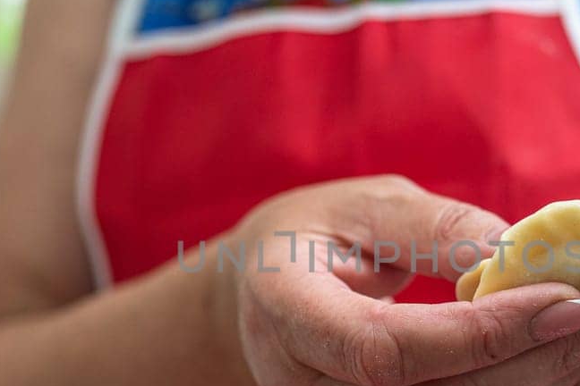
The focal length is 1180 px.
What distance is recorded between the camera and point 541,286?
0.35 meters

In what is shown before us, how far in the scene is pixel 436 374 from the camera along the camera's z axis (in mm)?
363

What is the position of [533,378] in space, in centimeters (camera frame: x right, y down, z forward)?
(8, 6, 37)

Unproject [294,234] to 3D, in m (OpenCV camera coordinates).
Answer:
(0.00, 0.02, 0.44)

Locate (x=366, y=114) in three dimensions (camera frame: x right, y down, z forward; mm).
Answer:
(37, -38, 568)

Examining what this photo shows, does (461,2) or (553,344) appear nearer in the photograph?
(553,344)

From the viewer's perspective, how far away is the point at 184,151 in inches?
24.7

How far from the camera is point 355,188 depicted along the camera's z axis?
448mm

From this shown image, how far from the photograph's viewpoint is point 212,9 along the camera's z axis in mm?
667

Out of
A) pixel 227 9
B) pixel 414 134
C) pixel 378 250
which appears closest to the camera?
pixel 378 250

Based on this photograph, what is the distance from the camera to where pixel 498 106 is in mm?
542

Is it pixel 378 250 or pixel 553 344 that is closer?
pixel 553 344

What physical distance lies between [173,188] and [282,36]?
0.10 metres

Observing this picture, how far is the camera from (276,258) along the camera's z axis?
427mm

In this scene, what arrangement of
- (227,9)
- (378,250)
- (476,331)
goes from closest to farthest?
(476,331), (378,250), (227,9)

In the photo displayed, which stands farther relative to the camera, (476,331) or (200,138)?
(200,138)

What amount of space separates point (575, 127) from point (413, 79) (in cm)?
8

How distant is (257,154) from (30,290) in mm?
178

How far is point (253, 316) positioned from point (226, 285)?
0.26 ft

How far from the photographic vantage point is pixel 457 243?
1.29 feet

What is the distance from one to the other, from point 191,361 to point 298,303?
0.18m

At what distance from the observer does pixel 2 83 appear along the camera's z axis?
7.97 feet

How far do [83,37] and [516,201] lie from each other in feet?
1.00
